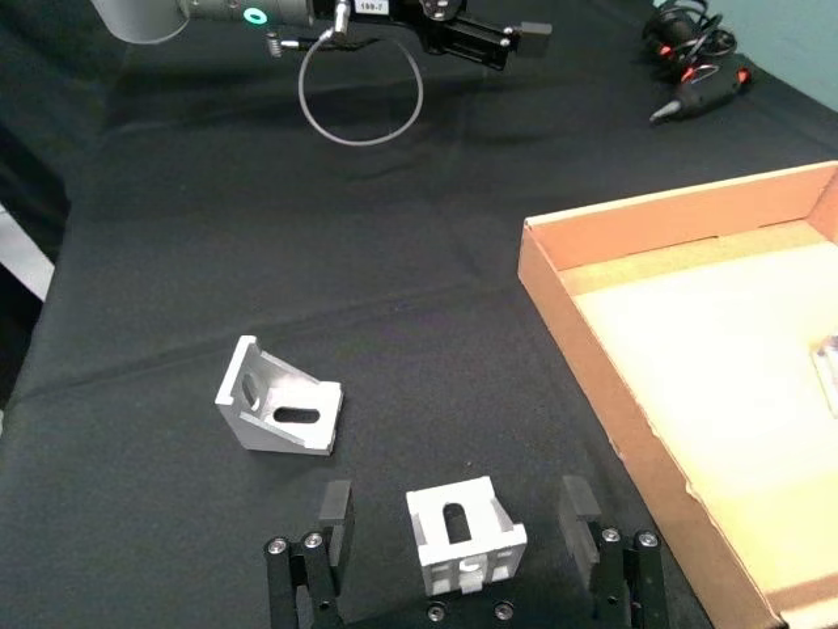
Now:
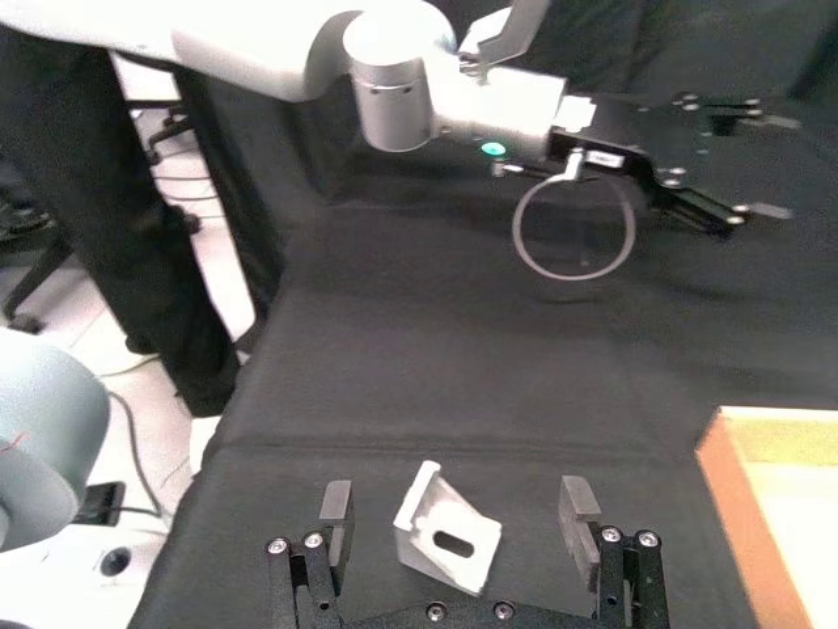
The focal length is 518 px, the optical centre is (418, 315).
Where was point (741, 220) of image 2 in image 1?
[512, 41]
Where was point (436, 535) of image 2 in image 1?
[278, 411]
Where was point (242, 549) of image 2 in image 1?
[62, 494]
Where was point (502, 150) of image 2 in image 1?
[263, 15]
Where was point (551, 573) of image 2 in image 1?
[399, 413]
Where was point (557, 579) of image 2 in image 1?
[405, 417]
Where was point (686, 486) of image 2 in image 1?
[512, 305]
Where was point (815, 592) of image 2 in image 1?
[625, 356]
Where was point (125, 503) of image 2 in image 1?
out of view
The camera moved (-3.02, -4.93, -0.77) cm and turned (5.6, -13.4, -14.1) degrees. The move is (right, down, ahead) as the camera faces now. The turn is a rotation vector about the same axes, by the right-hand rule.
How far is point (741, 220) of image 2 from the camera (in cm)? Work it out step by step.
Match in image 1: (512, 41)
Lens distortion: small
Without the rotation = (512, 41) rotated by (-5.6, 13.4, 14.1) degrees = (699, 129)
Shift in y = 129 − 220 = -91 px
Pixels from centre = 129 − 315 = -186 px
Depth = (focal length × move down − pixels from centre × move ahead) ÷ shift = (518 × (-4.93) − (-186) × (-0.77)) ÷ (-91) = (-2553.74 − 143.22) ÷ (-91) = -2696.96 ÷ (-91) = 29.6 cm
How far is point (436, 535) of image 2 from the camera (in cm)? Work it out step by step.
Match in image 1: (278, 411)
Lens distortion: small
Without the rotation = (278, 411) rotated by (-5.6, 13.4, 14.1) degrees = (375, 437)
Shift in y = 437 − 535 = -98 px
Pixels from centre = 437 − 315 = 122 px
Depth = (focal length × move down − pixels from centre × move ahead) ÷ shift = (518 × (-4.93) − 122 × (-0.77)) ÷ (-98) = (-2553.74 − (-93.94)) ÷ (-98) = -2459.8 ÷ (-98) = 25.1 cm
